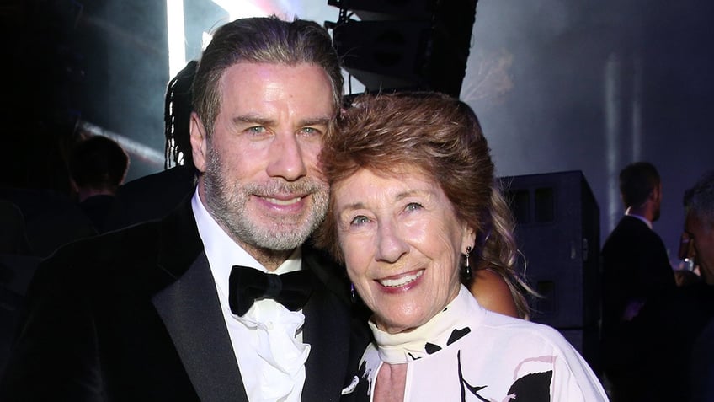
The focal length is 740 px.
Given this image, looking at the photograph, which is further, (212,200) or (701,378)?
(701,378)

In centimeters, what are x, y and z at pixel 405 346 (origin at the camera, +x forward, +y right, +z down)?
(180, 12, 35)

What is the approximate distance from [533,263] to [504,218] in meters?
1.04

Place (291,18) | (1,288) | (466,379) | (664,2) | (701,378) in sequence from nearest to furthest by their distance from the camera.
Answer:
1. (466,379)
2. (1,288)
3. (701,378)
4. (291,18)
5. (664,2)

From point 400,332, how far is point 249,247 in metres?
0.44

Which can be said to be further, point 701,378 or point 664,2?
point 664,2

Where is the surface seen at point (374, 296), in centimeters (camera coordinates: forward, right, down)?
(183, 4, 23)

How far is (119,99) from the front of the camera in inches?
199

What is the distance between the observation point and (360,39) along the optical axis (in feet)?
13.9

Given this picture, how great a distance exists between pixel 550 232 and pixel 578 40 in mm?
5554

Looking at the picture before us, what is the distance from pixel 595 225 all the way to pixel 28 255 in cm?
256

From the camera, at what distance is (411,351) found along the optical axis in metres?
1.80

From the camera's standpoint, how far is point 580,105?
8164 mm

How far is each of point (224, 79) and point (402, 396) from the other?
90 cm

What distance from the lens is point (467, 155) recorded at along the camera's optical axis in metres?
1.85

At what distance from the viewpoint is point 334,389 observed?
182 centimetres

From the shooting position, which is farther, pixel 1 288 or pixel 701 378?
pixel 701 378

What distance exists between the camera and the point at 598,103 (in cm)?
811

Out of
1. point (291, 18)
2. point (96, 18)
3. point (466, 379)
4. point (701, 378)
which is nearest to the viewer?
point (466, 379)

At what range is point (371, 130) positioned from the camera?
1810 millimetres

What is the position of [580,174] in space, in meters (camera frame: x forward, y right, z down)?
(3.10, 0.93, -0.11)

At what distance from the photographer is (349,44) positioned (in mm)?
4289

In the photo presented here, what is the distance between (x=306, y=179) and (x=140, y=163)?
3.72m
